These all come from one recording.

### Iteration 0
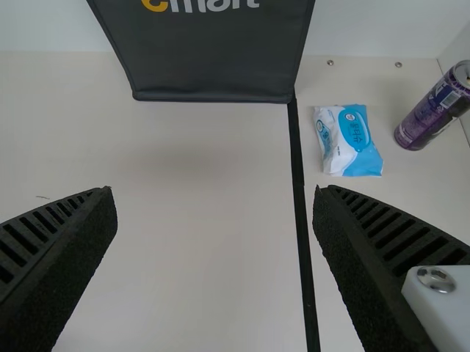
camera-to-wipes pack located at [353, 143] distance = 441 millimetres
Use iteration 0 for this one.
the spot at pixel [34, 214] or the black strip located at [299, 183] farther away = the black strip located at [299, 183]
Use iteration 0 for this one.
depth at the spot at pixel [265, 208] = 454 millimetres

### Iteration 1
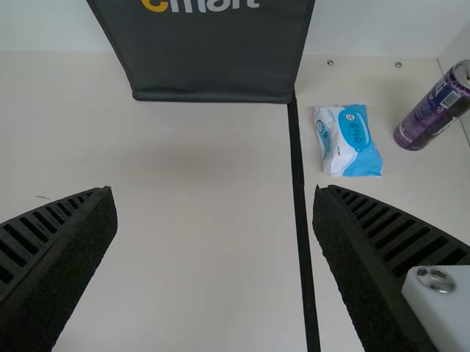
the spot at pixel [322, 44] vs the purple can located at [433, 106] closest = the purple can located at [433, 106]

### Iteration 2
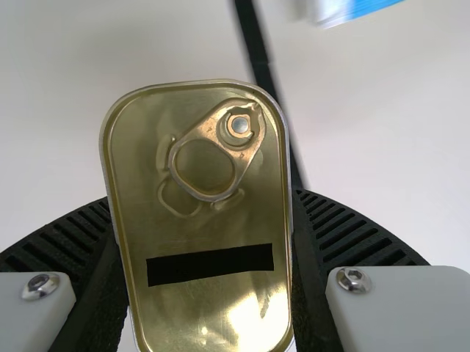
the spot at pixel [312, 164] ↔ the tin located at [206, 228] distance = 165 millimetres
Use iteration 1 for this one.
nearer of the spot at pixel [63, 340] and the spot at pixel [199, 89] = the spot at pixel [63, 340]

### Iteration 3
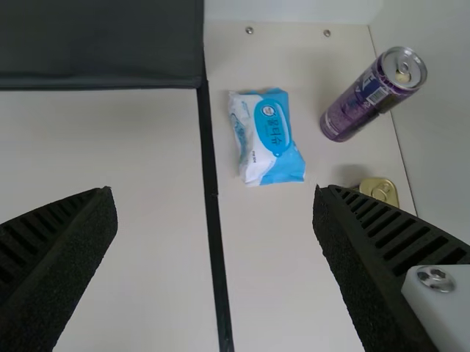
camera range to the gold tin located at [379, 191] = 386 millimetres
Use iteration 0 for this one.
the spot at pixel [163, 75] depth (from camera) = 493 millimetres
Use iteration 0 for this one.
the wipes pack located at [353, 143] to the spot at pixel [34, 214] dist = 433 millimetres
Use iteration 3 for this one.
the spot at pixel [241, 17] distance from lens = 480 millimetres
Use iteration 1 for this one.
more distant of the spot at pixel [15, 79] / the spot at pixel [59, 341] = the spot at pixel [15, 79]
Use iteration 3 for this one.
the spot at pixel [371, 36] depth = 522 millimetres
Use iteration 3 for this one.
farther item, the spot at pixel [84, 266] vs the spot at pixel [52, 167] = the spot at pixel [52, 167]
